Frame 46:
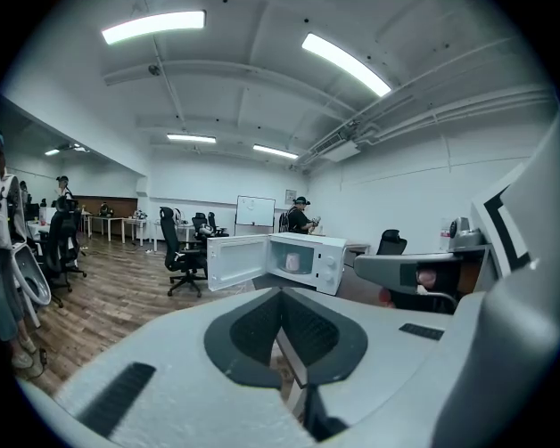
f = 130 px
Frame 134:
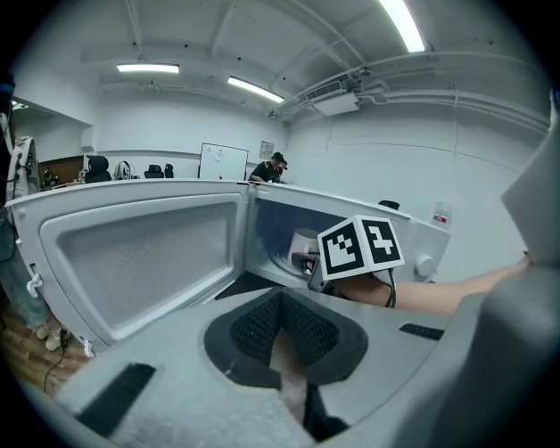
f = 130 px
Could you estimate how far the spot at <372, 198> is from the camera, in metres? roughly 2.26 meters
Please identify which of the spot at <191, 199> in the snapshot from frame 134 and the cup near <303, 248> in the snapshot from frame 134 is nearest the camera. the spot at <191, 199> in the snapshot from frame 134
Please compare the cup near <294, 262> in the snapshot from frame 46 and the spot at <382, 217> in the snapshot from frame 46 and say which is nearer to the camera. the cup near <294, 262> in the snapshot from frame 46
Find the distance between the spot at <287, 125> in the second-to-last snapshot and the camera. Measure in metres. roughly 2.98 meters
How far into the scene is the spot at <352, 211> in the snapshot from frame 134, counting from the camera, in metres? roughly 0.24 meters
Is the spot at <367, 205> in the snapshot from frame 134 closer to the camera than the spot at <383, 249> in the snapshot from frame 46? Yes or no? yes
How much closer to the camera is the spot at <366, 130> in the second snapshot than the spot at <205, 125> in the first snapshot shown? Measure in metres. 0.59 meters
